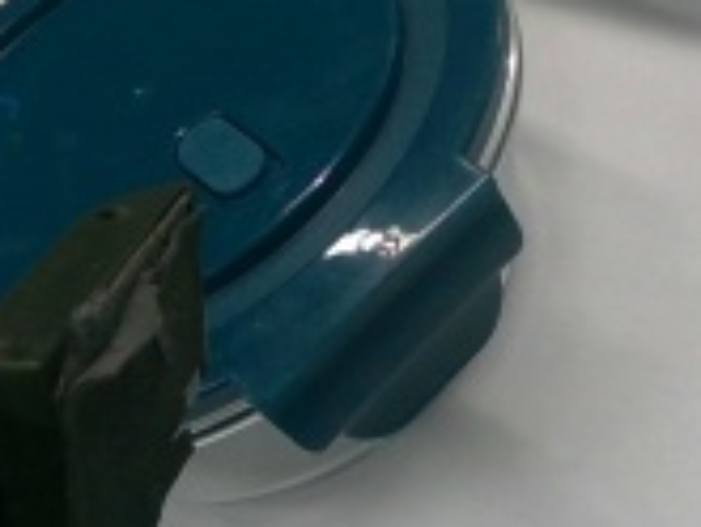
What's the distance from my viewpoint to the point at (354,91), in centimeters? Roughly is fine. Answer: 16
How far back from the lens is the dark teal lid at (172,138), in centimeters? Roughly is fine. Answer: 18
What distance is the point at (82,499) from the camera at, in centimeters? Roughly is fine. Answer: 7
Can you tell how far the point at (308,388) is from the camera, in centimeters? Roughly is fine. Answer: 14
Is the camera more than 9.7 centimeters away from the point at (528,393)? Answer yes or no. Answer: Yes
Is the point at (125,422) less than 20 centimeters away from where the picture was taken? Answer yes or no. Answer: Yes
